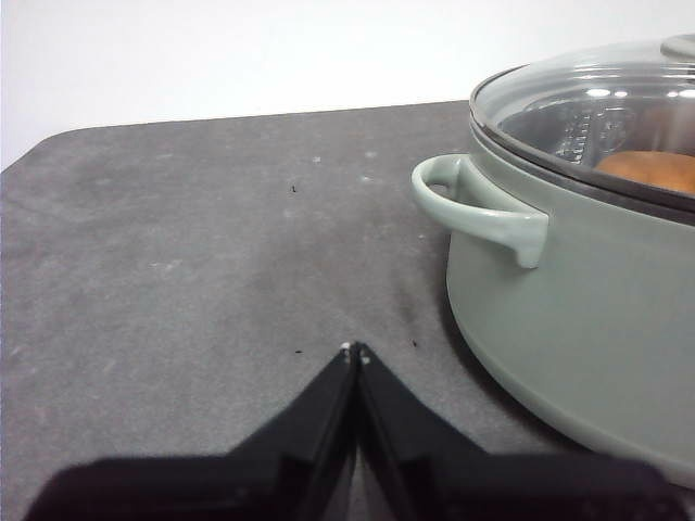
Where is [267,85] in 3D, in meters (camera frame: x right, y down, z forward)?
(-0.128, -0.257, 0.721)

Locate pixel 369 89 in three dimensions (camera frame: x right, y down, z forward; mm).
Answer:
(21, -258, 742)

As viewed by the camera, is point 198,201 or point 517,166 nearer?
point 517,166

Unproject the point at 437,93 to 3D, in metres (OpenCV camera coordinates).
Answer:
(0.124, -0.256, 0.755)

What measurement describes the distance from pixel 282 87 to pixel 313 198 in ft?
1.024

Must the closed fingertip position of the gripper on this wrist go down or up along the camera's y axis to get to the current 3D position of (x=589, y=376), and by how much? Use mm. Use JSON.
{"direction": "down", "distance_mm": 20}

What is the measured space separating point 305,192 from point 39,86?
466 millimetres

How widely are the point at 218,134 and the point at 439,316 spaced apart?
1.529ft

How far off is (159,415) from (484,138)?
22.3cm

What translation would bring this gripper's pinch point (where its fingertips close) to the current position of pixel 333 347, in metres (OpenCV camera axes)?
(-0.014, 0.028, 0.177)

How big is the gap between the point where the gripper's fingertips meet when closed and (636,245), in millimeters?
107

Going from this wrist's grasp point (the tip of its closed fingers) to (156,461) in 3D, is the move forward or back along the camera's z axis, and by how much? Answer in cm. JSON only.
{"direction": "back", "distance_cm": 7.6}

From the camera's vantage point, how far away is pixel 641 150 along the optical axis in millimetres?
314

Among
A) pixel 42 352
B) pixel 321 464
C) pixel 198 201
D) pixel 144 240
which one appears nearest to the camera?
pixel 321 464

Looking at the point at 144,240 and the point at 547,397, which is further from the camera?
the point at 144,240

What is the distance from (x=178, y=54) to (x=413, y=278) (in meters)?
0.526

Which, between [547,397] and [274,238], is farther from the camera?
[274,238]

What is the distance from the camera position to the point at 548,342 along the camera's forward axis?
8.33 inches

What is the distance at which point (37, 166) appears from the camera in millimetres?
602

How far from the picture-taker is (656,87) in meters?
0.316

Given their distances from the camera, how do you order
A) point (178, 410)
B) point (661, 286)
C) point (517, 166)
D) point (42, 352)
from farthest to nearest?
point (42, 352) → point (178, 410) → point (517, 166) → point (661, 286)

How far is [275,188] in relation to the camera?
1.679ft

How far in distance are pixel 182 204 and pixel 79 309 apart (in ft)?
0.545

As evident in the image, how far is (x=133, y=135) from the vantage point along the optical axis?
685 mm

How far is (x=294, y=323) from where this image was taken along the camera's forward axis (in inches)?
13.00

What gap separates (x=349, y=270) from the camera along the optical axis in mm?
379

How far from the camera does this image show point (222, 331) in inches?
12.87
